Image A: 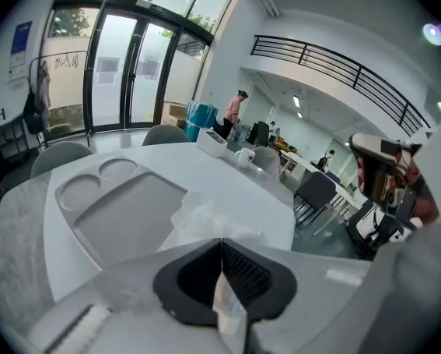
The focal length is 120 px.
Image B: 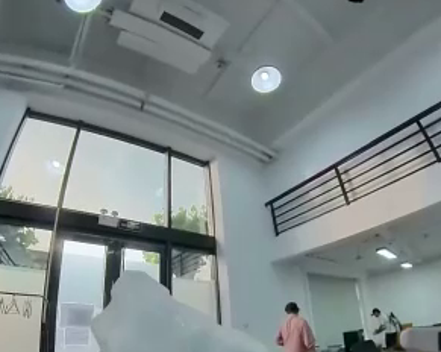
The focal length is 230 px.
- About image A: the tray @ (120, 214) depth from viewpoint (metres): 0.2
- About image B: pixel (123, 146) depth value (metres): 3.7
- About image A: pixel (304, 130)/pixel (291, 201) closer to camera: pixel (291, 201)
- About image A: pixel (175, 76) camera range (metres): 2.1
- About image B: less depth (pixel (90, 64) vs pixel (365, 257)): pixel (90, 64)
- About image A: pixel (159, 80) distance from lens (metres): 1.9
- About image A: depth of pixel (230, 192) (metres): 0.4
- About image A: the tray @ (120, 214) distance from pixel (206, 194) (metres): 0.2
